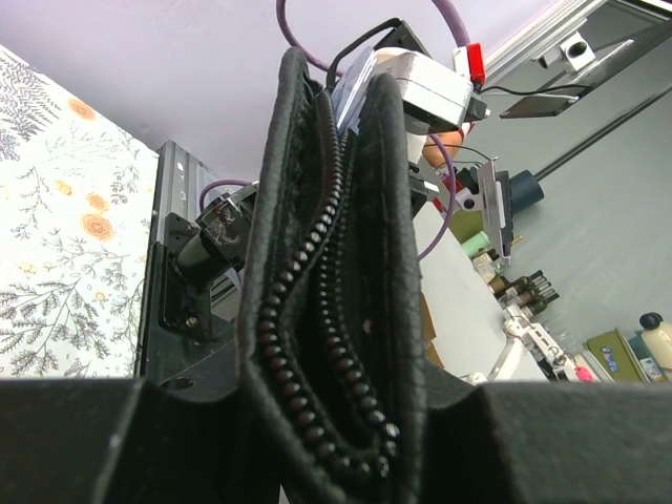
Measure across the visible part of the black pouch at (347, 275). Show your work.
True size ≈ 2.9 cm
Edge pixels: (245, 280), (419, 273)
Size in the image = √((419 - 245)² + (280 - 273)²) = 174 px
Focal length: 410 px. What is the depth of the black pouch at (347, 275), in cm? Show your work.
Depth = focal length · true size / size in the image = 410 · 2.9 / 174 = 6.8 cm
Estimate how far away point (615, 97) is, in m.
2.870
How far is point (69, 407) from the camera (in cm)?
3.2
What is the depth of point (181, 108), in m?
0.674
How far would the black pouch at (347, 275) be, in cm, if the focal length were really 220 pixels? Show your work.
Depth = focal length · true size / size in the image = 220 · 2.9 / 174 = 3.7 cm
